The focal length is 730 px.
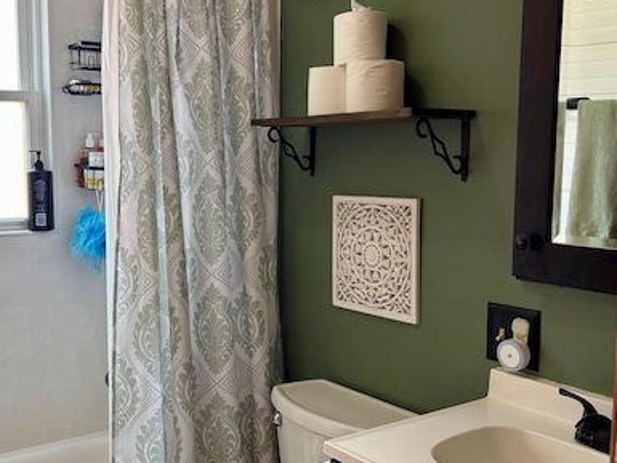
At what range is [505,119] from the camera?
1.68m

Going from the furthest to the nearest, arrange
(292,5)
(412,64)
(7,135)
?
(7,135) → (292,5) → (412,64)

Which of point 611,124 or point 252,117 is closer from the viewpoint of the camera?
point 611,124

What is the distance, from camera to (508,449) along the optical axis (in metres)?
1.54

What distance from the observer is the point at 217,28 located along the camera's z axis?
210cm

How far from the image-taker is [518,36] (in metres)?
1.65

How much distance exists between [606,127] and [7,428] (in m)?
2.38

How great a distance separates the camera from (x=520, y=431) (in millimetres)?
1533

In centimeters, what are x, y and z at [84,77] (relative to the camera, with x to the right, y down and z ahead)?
(-88, -60, 282)

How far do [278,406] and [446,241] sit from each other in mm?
646

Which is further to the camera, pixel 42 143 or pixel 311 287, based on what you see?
pixel 42 143

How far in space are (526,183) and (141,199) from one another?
98 centimetres

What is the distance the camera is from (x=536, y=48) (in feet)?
5.20

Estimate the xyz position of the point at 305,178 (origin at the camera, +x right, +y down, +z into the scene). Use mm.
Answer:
(-12, -160, 2248)

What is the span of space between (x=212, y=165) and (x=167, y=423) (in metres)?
0.75

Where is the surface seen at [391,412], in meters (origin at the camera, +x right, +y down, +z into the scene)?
(0.22, 0.47, 1.94)

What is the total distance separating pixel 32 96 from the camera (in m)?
2.78

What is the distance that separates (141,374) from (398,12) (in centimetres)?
118

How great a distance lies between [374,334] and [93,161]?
1372mm

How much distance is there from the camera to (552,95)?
157 centimetres

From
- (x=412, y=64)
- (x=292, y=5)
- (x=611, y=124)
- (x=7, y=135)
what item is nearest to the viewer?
(x=611, y=124)

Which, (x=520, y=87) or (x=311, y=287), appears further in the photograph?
(x=311, y=287)

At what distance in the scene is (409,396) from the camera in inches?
77.4
